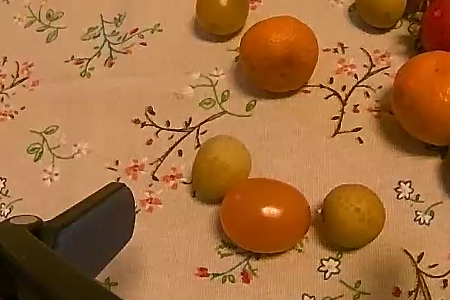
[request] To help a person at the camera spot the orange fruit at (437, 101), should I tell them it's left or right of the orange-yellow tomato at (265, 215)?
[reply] Right.
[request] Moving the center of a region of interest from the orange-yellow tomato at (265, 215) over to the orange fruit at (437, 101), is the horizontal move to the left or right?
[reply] Right.
